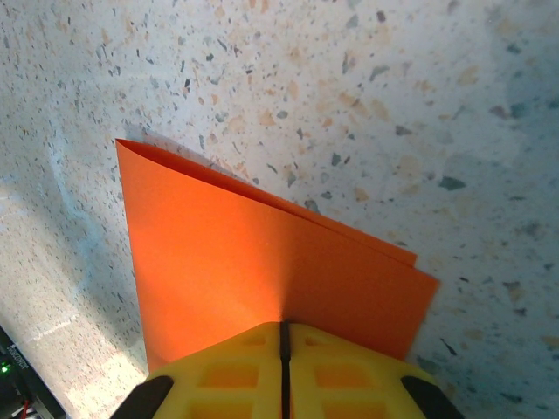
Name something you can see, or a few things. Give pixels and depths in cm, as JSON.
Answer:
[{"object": "sheet", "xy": [253, 261], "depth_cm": 9.0}]

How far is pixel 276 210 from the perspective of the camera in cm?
7.9

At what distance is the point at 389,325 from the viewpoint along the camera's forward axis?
72 millimetres

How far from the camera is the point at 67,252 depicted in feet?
0.60

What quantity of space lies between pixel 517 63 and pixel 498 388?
0.06 m

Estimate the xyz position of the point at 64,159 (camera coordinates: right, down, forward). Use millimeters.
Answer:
(-92, -23, 145)

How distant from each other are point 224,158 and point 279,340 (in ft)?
0.15

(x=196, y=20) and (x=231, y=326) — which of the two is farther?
(x=231, y=326)

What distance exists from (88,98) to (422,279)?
0.12 meters

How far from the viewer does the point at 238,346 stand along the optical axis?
0.07 m

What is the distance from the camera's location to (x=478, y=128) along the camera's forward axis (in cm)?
5.1

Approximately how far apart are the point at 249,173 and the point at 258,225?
0.043 ft

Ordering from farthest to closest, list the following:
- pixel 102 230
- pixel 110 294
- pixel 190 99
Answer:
pixel 110 294 > pixel 102 230 > pixel 190 99

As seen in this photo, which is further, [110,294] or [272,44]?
[110,294]

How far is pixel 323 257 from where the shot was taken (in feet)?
0.25

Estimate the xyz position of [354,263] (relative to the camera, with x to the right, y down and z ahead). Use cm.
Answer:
(1.5, 1.0, 7.1)

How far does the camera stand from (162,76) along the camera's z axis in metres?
0.09

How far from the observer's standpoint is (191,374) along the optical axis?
0.06 metres
